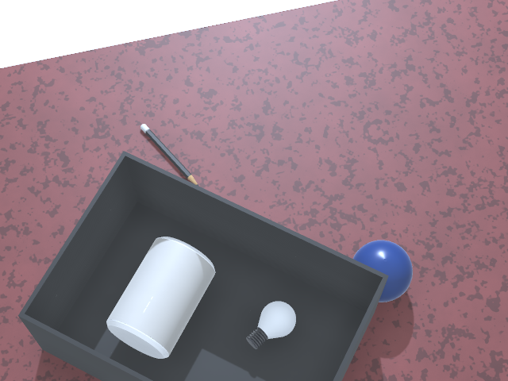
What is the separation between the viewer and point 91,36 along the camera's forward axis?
225.4 cm

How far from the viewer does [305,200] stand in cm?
110.9

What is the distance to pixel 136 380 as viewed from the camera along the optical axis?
0.916 m

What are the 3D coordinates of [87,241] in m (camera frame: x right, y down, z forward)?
(-0.173, 0.053, 1.005)

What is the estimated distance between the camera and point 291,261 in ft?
3.368

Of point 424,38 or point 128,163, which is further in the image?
point 424,38

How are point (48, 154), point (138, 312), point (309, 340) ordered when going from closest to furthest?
point (138, 312)
point (309, 340)
point (48, 154)

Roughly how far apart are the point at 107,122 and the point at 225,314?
279mm

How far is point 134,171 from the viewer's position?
1.025 m

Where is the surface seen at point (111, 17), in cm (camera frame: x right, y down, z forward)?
(-33.6, -40.7, 227.6)

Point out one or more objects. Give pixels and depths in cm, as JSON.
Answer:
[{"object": "pencil", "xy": [167, 153], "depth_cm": 112.6}, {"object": "can", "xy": [161, 297], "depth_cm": 97.9}]

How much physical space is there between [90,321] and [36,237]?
12.1 cm

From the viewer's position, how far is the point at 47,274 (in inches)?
37.12

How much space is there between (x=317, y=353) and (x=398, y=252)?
5.44 inches

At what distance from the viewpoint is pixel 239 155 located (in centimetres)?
113.3

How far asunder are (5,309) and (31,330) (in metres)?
0.103

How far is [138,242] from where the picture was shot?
1.083 m

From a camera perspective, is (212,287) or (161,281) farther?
(212,287)
